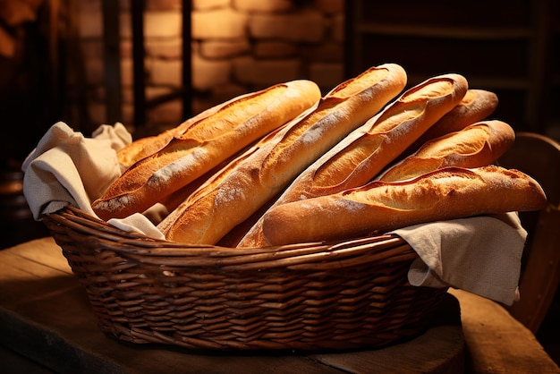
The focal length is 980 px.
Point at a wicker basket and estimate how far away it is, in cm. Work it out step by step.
Pixel: (247, 289)
Edge pixels: (72, 267), (436, 307)
Apparent size = √((436 - 72)² + (307 - 267)²) = 366 px
Physical size ≈ 42.1 cm
Distance from the camera = focal length × physical size / apparent size = 980 × 42.1 / 366 = 112.7 cm
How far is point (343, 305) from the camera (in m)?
1.121
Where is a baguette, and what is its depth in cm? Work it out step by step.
Pixel: (403, 203)
Edge pixels: (263, 227), (537, 184)
Apparent size = √((537 - 263)² + (227 - 184)²) = 277 px
Physical size ≈ 32.7 cm
Distance from the camera = focal length × physical size / apparent size = 980 × 32.7 / 277 = 115.7 cm
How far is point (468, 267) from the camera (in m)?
1.151
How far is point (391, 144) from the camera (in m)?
1.268
